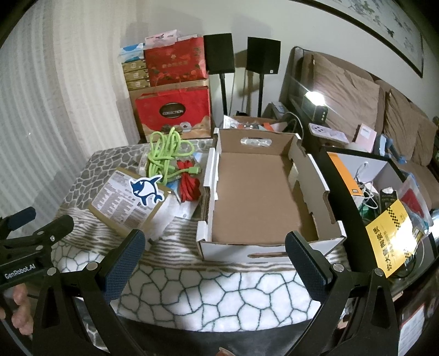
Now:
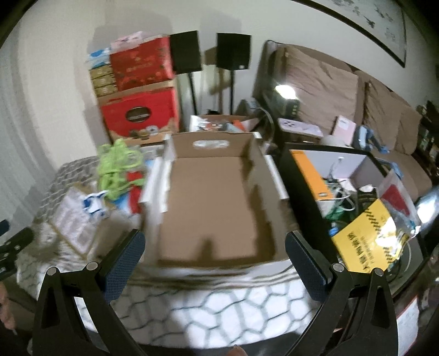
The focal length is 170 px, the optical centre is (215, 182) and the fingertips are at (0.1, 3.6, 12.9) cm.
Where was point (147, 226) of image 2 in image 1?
[208, 209]
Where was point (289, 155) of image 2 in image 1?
[327, 156]
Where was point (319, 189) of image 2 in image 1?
[352, 186]
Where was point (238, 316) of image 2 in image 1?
[288, 296]
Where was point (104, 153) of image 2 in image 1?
[152, 141]
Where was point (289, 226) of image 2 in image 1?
[331, 215]
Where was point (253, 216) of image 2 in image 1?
[297, 207]
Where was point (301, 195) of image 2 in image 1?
[335, 191]
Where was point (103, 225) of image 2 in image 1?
[157, 208]
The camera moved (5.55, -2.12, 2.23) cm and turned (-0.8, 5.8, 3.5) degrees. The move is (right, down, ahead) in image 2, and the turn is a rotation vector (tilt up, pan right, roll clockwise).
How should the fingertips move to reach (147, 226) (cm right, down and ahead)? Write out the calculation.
In image 1: (208, 209)
Lens distortion: too large to triangulate
Estimated depth ≈ 19.0 cm
Right of the camera ≈ -8.3 cm
Down from the camera ≈ 5.4 cm
Offset = (right, down, depth) - fingertips = (-8.3, 5.4, 19.0) - (0.1, 3.6, 12.9) = (-8.4, 1.8, 6.1) cm
Between the fingers? no
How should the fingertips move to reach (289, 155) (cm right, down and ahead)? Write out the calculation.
In image 1: (327, 156)
Lens distortion: too large to triangulate
Estimated depth ≈ 29.2 cm
Right of the camera ≈ 13.8 cm
Down from the camera ≈ -4.9 cm
Offset = (right, down, depth) - fingertips = (13.8, -4.9, 29.2) - (0.1, 3.6, 12.9) = (13.7, -8.5, 16.3) cm
Between the fingers? no
